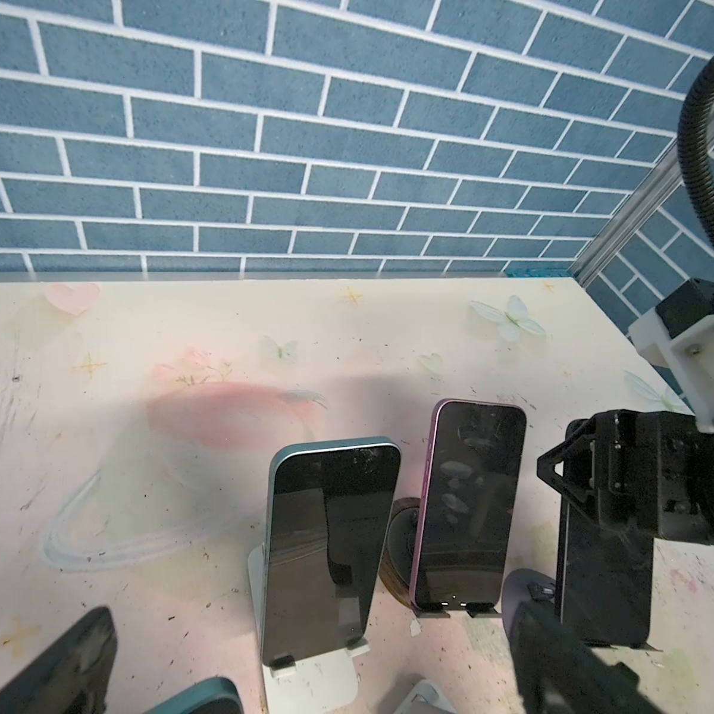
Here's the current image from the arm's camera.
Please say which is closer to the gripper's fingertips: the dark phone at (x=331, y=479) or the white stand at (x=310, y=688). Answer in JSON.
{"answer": "dark phone"}
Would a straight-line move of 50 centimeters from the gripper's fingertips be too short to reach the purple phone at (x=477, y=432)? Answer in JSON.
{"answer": false}
